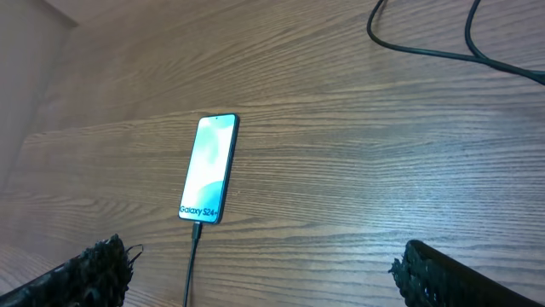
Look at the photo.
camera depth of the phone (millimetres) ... 395
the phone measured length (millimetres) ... 156
